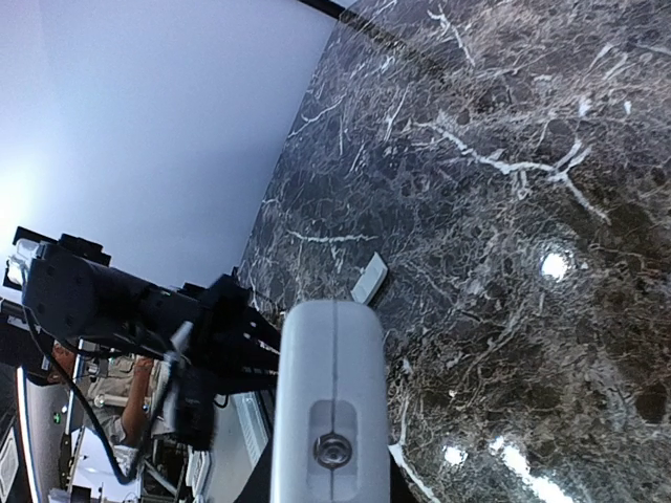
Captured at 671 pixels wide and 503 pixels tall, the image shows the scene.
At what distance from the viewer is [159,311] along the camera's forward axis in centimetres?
26.3

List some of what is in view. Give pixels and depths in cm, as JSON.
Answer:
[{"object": "remote control", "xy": [369, 280], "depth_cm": 33.4}]

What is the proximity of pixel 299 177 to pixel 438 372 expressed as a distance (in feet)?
1.54

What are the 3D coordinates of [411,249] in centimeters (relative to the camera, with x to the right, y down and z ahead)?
(7.1, -0.2, 29.2)

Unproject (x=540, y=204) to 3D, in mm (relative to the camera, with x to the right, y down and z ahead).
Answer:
(129, -28, 188)

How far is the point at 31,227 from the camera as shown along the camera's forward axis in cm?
68.5

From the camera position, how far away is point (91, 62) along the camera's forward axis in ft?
2.09

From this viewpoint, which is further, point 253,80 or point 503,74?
point 253,80

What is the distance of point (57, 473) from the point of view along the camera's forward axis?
4.00 meters

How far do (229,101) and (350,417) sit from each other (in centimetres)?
85.6

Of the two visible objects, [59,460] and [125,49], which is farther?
[59,460]

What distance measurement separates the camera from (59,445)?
4540 millimetres

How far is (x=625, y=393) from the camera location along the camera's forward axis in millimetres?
114

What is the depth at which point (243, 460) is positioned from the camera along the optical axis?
1.590 feet

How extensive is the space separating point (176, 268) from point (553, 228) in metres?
0.84

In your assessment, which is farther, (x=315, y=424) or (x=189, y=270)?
(x=189, y=270)

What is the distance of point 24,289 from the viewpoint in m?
0.19

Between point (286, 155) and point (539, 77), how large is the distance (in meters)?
0.61
